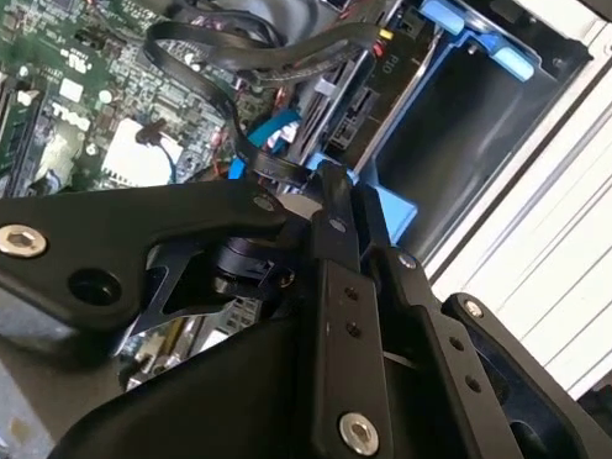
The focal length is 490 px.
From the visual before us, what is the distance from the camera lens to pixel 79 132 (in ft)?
1.13

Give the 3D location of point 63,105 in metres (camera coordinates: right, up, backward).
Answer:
(-0.165, 0.085, -0.336)

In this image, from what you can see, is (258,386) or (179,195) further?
(179,195)

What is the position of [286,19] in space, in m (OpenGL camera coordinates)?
(-0.012, 0.135, -0.310)

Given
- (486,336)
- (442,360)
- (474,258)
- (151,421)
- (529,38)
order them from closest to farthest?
(151,421), (442,360), (486,336), (529,38), (474,258)

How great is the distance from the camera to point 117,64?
1.053 feet

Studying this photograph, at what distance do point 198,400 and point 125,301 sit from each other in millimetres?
18

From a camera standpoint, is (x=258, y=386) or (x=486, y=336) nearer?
(x=258, y=386)

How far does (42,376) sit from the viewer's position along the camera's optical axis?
0.07 metres

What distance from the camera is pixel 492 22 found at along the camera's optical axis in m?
0.17

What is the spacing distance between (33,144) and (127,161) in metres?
0.07

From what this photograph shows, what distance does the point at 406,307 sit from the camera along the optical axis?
4.16 inches

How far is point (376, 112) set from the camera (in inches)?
7.62

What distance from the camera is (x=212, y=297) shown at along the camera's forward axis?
0.11 meters

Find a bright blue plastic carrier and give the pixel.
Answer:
[392, 214]

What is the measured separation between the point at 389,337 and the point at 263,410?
0.139ft

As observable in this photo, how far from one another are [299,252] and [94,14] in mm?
274

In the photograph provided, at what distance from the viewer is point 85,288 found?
7.5 cm
